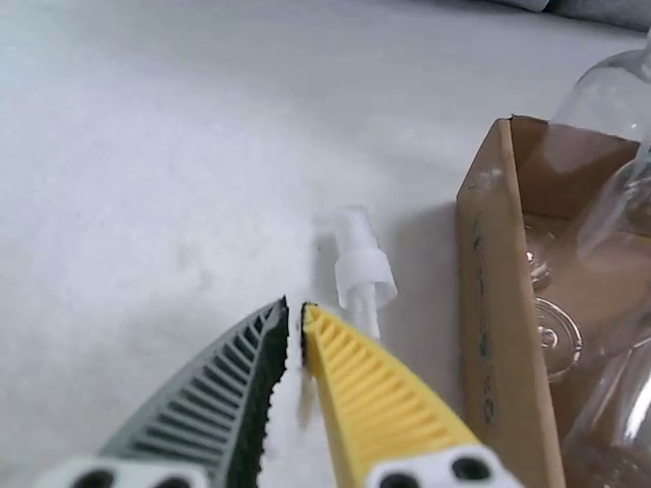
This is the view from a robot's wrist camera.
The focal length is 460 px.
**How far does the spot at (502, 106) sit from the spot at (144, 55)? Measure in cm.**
roughly 22.8 cm

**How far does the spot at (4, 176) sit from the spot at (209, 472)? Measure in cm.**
roughly 20.1 cm

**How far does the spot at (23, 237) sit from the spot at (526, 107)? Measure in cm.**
roughly 29.2 cm

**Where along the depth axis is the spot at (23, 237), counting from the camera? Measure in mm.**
It's roughly 194 mm from the lens.

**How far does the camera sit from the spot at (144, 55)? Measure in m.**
Around 0.285 m.

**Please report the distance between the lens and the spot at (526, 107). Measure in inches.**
About 11.8 in from the camera.

